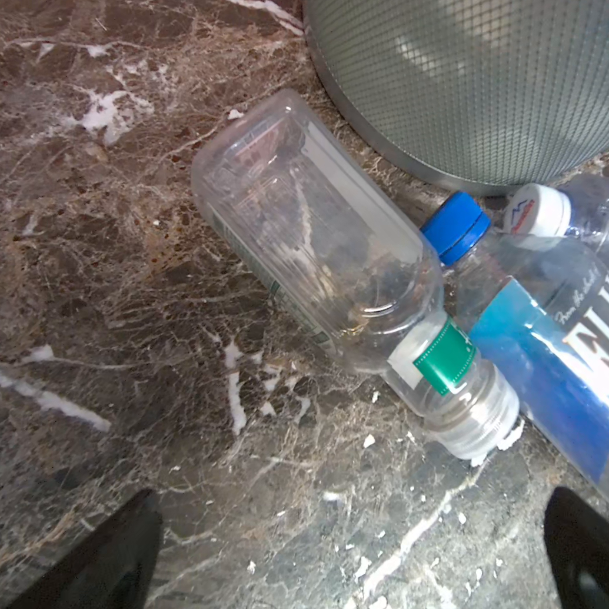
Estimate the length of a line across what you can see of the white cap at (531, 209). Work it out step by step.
Actual span ≈ 3.2 cm
Edge pixels: (507, 207), (570, 213)
Apparent span = sqrt((570 - 507)^2 + (213 - 207)^2) = 63 px
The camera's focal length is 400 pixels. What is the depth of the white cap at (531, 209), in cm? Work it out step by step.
Distance = focal length * actual span / apparent span = 400 * 3.2 / 63 = 20.3 cm
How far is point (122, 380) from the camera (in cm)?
17.7
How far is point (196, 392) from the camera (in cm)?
18.3
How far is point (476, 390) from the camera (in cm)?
16.7
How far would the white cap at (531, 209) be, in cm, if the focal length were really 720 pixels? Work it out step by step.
Distance = focal length * actual span / apparent span = 720 * 3.2 / 63 = 36.6 cm
